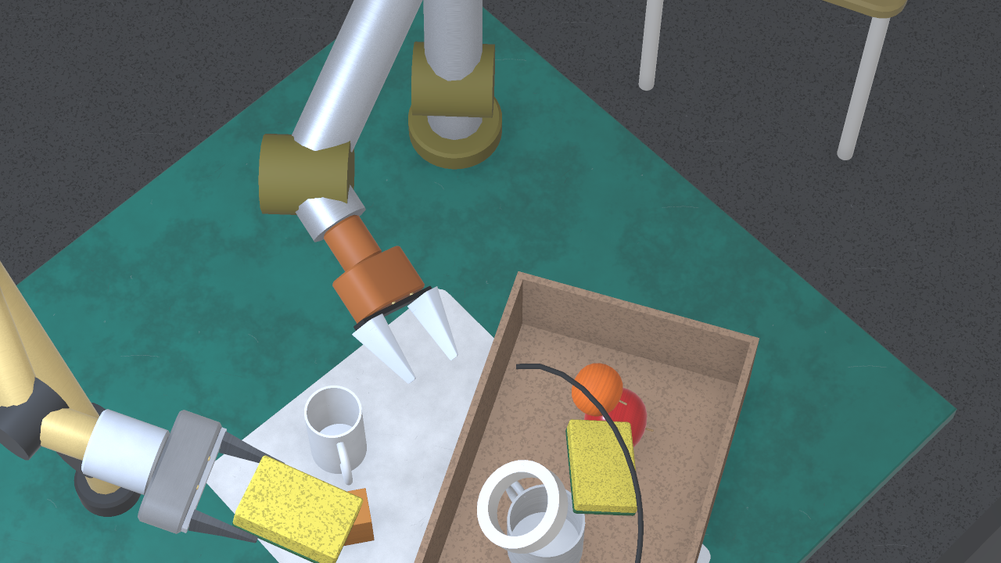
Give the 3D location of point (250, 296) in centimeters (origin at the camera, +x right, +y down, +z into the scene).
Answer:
(-31.5, 1.9, 268.8)

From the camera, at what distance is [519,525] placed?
8.311ft

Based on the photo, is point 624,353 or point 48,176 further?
point 48,176

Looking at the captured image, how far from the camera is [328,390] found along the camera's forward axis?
2515mm

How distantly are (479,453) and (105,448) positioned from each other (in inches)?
23.14

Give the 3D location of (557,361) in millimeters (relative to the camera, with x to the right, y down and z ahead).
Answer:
(70, 99, 2641)

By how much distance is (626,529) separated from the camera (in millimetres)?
2534

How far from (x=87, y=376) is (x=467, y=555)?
52.8cm

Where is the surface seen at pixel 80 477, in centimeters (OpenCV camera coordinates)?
(-50.0, 23.3, 253.3)

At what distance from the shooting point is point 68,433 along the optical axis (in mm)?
2138

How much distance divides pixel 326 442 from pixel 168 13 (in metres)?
1.659

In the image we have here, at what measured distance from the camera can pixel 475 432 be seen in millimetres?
2518

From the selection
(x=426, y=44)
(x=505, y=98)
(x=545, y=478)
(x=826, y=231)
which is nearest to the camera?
(x=545, y=478)

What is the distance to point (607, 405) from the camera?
2.481 meters

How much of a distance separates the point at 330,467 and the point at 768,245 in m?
1.365

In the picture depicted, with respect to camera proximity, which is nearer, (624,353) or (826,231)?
(624,353)

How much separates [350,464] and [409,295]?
235 millimetres

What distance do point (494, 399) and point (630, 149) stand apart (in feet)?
1.338

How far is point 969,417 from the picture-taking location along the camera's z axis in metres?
3.554

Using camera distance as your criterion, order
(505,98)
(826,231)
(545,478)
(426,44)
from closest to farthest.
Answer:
(545,478)
(426,44)
(505,98)
(826,231)

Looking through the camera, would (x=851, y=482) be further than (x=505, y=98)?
No

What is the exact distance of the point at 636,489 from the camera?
7.991ft

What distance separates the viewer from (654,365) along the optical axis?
8.655ft
